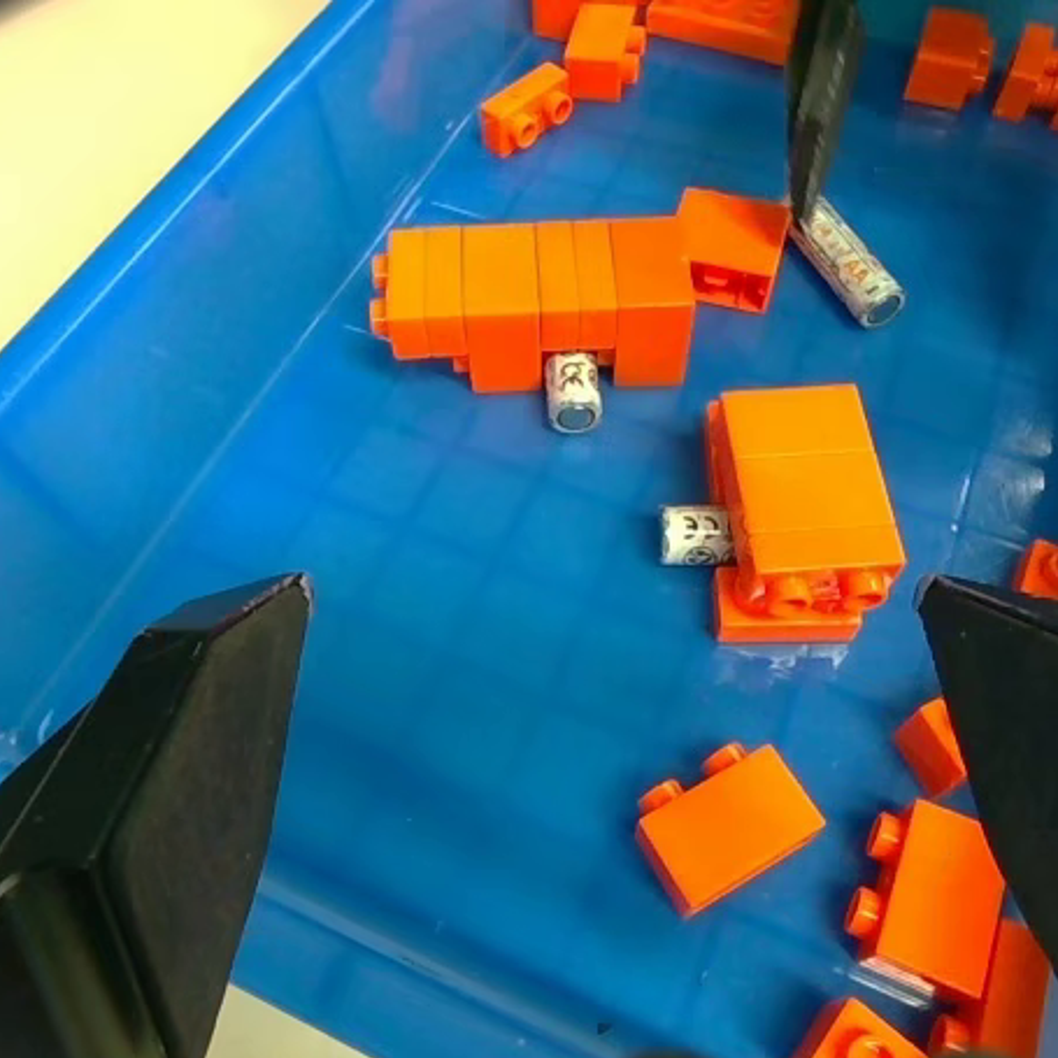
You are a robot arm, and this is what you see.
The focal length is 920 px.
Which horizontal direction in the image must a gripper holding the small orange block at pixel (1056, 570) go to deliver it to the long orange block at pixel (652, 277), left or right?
left
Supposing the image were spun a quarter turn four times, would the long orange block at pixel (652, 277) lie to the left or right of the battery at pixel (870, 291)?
left
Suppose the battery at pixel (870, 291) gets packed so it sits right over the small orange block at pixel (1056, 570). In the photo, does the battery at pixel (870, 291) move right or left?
right
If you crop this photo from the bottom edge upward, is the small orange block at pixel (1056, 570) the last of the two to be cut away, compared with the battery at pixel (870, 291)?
no
